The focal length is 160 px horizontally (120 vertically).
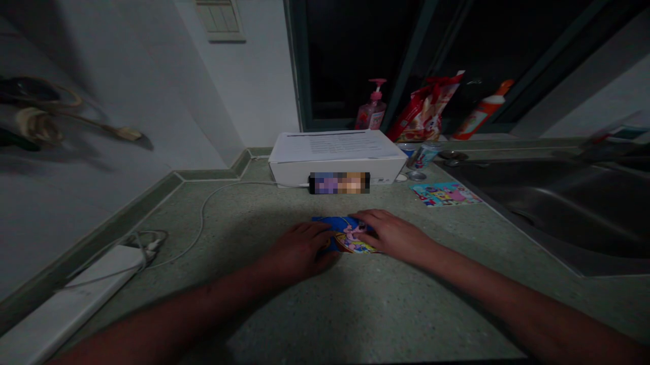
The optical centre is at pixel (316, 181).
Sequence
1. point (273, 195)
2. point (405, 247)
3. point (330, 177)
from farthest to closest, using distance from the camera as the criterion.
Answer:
point (273, 195)
point (330, 177)
point (405, 247)

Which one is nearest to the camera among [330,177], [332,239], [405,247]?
[405,247]

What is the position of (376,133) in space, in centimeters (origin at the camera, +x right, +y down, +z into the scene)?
(19.5, -20.9, 51.4)

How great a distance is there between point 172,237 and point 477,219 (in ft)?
2.292

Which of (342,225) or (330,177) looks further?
(330,177)

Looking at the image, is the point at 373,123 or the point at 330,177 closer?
the point at 330,177

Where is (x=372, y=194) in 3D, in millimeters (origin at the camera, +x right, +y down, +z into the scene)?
(155, 48, 437)

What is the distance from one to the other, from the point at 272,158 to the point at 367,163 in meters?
0.241

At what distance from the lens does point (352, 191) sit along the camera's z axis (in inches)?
16.51

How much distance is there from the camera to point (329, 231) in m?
0.332

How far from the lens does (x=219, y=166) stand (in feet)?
1.625

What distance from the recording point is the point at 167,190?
0.463 metres

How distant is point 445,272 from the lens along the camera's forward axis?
21.7 cm

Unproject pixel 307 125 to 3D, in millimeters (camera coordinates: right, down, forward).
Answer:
(-39, -307, 651)

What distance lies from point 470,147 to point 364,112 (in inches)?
18.61

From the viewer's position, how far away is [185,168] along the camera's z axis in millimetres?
489

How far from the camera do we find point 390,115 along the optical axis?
649mm

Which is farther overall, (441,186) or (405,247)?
(441,186)

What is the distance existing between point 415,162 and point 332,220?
1.270ft

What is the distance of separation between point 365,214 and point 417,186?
0.247 metres

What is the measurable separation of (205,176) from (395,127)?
0.721 m

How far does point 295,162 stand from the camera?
0.389 meters

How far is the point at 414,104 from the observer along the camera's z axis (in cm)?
52.4
